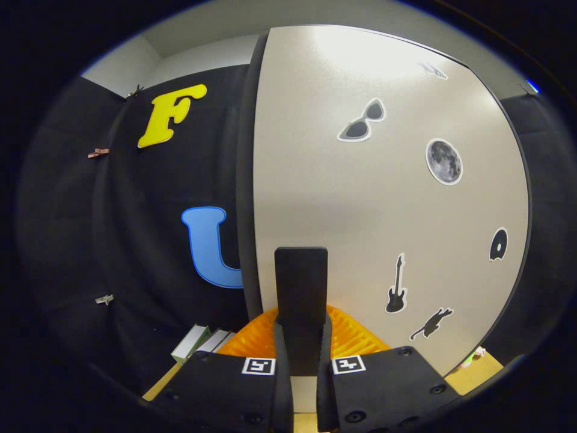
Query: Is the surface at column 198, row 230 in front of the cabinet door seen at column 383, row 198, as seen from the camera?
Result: No
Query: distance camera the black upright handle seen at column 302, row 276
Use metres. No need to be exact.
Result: 0.11 m
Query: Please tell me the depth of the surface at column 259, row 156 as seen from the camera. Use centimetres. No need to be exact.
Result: 14 cm
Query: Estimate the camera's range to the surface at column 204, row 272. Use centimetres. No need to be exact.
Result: 58 cm
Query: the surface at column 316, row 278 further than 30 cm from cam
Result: No
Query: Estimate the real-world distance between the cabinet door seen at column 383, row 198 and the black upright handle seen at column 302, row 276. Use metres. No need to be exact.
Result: 0.09 m
